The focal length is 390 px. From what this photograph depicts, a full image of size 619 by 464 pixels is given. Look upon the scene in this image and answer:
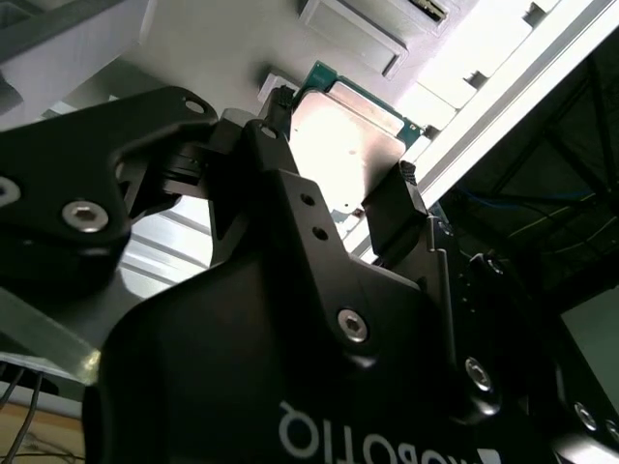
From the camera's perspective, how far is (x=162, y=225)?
0.295 metres

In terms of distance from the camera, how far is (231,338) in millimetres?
65

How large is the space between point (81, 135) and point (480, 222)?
53.62 inches

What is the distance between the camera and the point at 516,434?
0.081m

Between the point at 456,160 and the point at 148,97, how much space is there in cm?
21.0

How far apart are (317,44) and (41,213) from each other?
178 millimetres

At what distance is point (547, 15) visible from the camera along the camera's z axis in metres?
0.198

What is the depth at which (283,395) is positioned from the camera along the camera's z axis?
62 millimetres

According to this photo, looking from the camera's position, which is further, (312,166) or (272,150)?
(312,166)

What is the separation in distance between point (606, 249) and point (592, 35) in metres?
1.505

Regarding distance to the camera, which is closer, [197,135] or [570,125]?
[197,135]

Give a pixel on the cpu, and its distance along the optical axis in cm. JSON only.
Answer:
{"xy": [353, 135], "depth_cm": 14.6}

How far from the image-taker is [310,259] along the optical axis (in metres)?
0.077

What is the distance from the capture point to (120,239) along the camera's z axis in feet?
0.211

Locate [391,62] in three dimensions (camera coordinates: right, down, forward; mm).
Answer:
(44, -89, 202)

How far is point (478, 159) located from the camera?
0.829ft

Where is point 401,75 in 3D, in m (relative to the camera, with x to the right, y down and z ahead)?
(0.053, -0.087, 0.215)

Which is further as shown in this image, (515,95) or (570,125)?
(570,125)
